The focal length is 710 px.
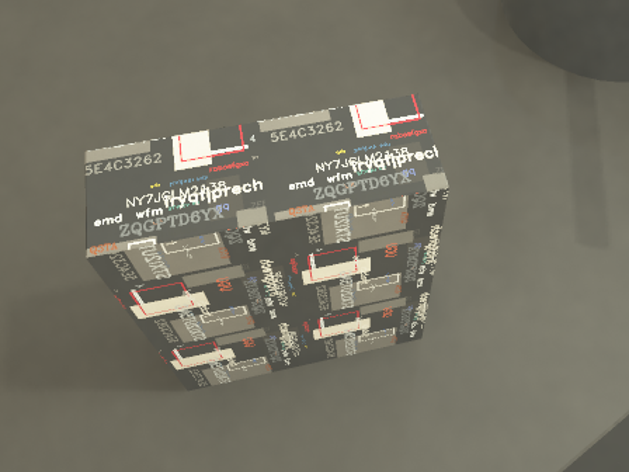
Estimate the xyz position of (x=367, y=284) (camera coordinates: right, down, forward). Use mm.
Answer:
(29, 26, 394)

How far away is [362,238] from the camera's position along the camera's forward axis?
0.344 metres

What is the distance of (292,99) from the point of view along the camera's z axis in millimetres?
598

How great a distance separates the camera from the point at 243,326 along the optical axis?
0.412 meters

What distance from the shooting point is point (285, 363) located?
481 millimetres

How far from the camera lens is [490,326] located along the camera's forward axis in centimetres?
49.5

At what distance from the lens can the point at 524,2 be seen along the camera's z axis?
1.899 ft

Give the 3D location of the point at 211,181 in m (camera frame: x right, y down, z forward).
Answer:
(-0.046, -0.025, 0.325)

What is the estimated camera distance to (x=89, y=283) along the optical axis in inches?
20.95

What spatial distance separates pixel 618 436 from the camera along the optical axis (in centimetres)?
129.1

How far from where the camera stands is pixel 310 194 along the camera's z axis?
12.53 inches
